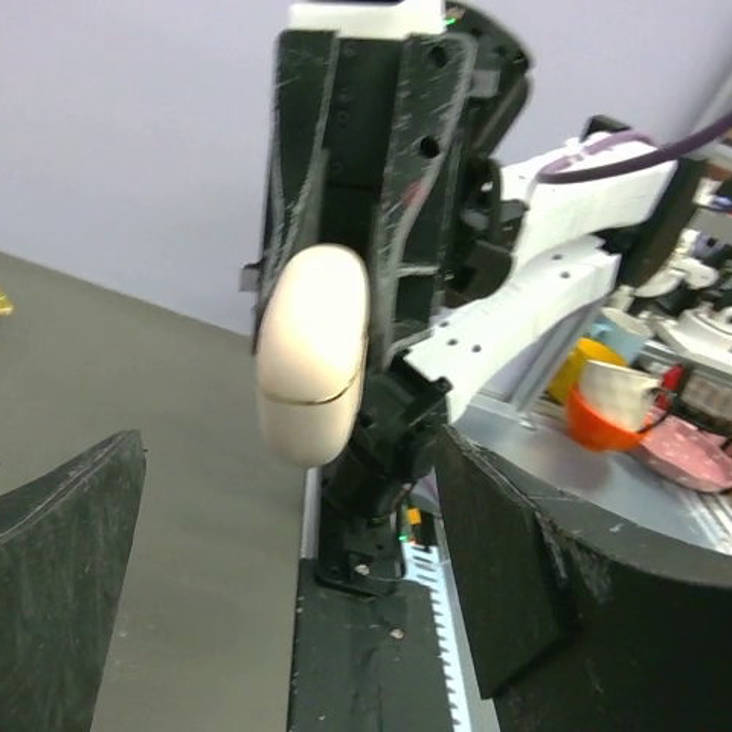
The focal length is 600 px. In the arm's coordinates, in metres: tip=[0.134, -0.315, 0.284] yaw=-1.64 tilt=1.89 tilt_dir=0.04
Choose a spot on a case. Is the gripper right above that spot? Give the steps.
Case: pixel (313, 356)
Spot straight below the gripper: (286, 443)
Error right in the picture ≈ -0.004 m
Error up in the picture ≈ -0.012 m, after correcting for the viewing angle (in raw pixels, the point is above the landing spot)
Picture right, in the arm's axes = (cos(yaw), sin(yaw)) = (cos(-1.64), sin(-1.64)) = (-0.069, -0.998)
Picture up, in the arm's axes = (-sin(yaw), cos(yaw)) = (0.998, -0.069)
Move = error right · picture right + error up · picture up = -0.004 · (-0.069, -0.998) + (-0.012) · (0.998, -0.069) = (-0.012, 0.005) m
Target = tip + move = (0.134, -0.315) + (-0.012, 0.005) = (0.122, -0.310) m
Length of the move = √((-0.012)² + 0.005²) = 0.013 m
Lined up (within 0.02 m)? 0.013 < 0.02, so yes
